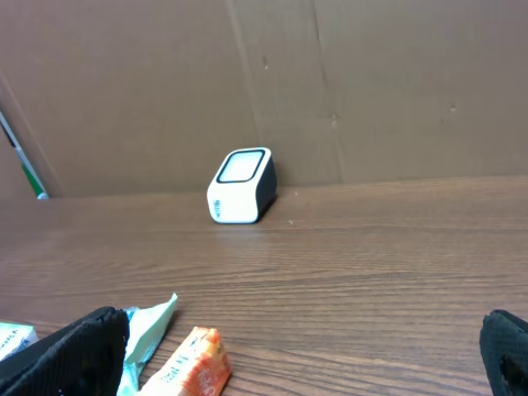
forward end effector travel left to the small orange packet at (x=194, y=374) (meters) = 0.11
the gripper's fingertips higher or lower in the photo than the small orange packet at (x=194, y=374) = higher
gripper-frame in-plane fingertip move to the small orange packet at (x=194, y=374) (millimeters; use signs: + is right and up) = (-89, -161)
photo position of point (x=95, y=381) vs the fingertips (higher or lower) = lower
